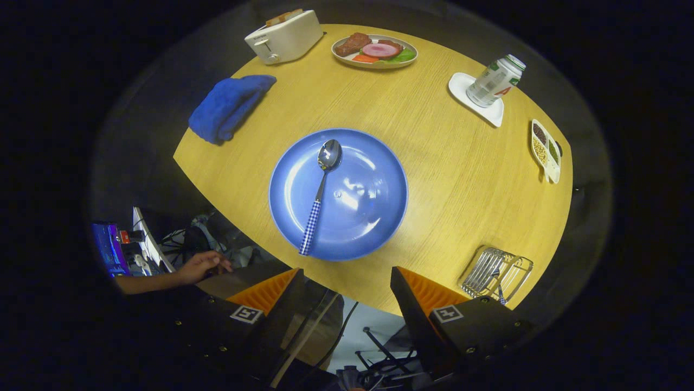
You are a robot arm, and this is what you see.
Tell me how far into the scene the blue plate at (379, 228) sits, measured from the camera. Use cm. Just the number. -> 23.3
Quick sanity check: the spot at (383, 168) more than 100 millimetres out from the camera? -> Yep.
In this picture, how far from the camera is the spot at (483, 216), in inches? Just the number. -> 9.3
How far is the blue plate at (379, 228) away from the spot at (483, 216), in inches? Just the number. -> 7.2
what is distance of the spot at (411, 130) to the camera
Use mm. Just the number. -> 244
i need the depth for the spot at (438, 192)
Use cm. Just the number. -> 24.2
